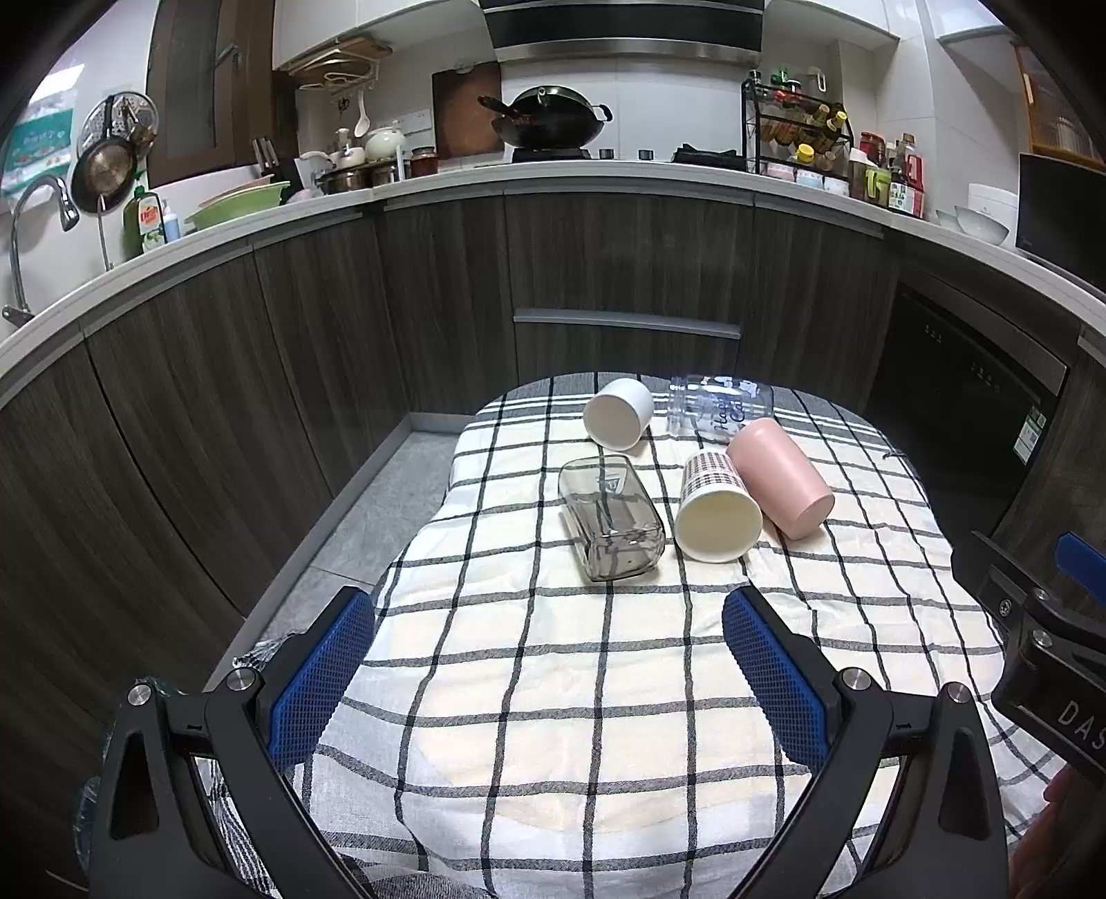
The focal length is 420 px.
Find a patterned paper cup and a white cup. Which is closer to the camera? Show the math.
Patterned paper cup: pixel (716, 505), depth ~ 31.4 cm
White cup: pixel (618, 413), depth ~ 44.5 cm
Depths: 31.4 < 44.5
Closer to the camera: patterned paper cup
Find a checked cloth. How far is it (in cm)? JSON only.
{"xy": [587, 691], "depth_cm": 25.4}
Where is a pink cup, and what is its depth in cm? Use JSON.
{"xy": [782, 476], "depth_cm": 34.2}
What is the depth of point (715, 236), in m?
0.831
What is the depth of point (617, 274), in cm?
95.3
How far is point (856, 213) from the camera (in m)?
0.659
